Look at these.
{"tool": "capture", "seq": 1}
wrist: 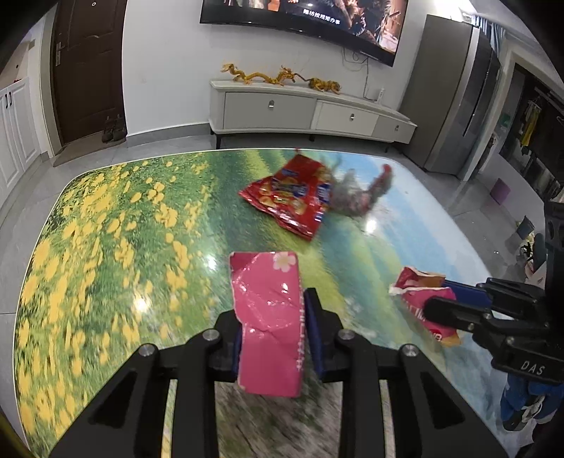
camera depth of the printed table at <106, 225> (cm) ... 16.3
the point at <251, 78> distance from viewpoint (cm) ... 104.4
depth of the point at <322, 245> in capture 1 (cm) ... 19.0
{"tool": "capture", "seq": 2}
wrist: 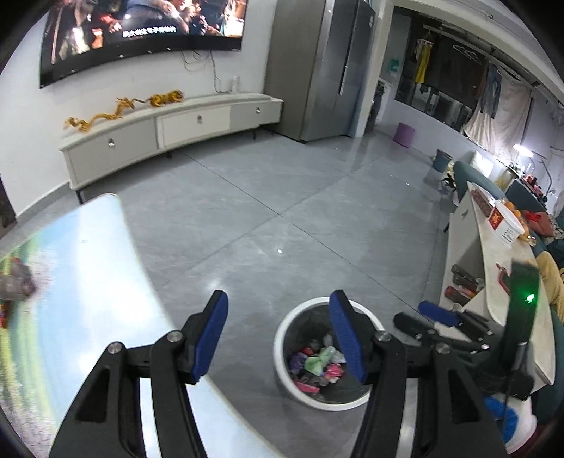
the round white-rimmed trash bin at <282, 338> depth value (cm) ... 37.1
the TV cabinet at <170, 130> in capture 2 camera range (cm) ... 115.4
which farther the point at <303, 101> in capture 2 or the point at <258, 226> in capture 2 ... point at <303, 101> in capture 2
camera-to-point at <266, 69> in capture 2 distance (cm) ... 163.5
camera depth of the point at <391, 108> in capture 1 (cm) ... 167.5
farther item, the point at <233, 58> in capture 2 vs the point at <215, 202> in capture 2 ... point at <233, 58> in capture 2
